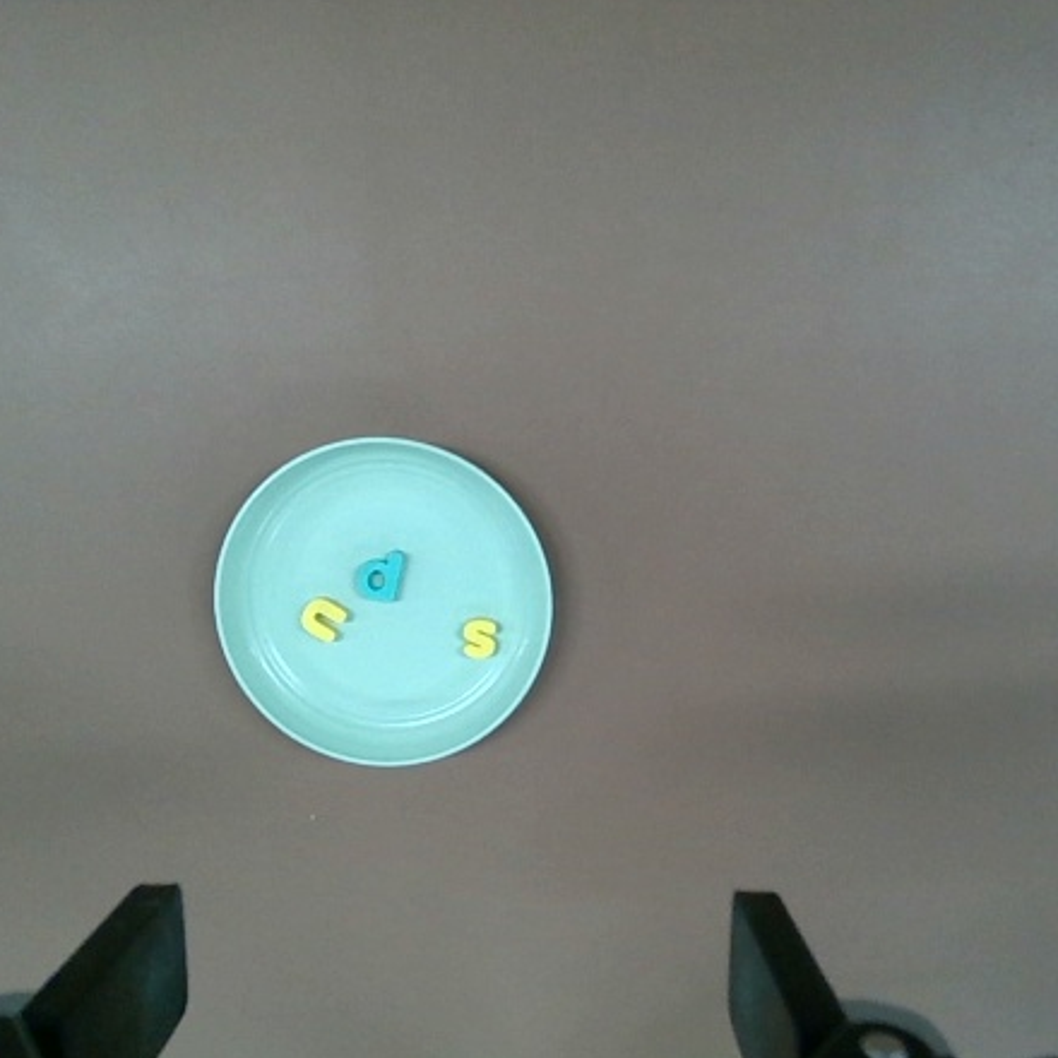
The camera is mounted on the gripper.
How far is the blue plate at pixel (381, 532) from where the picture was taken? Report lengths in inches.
22.0
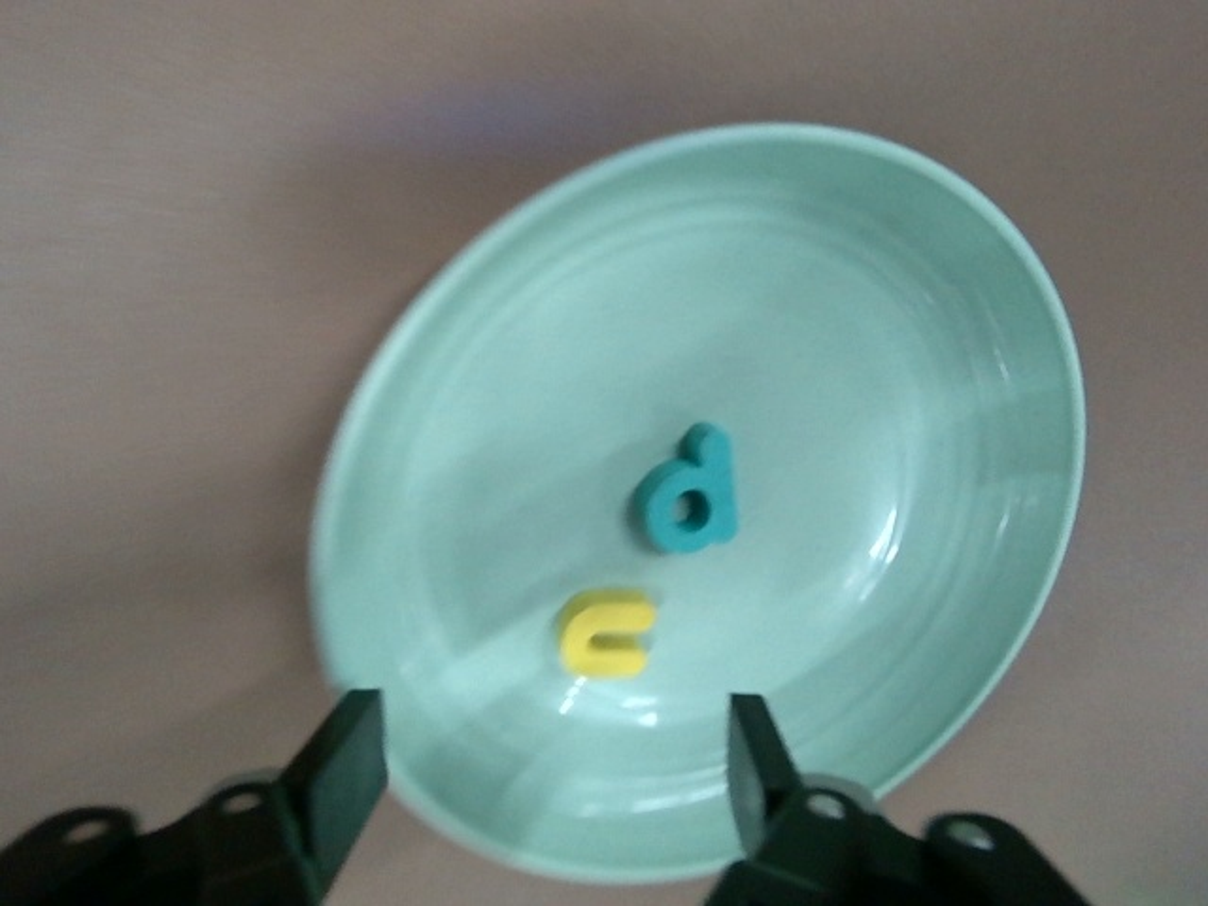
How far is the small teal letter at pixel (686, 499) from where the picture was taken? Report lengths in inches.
7.5
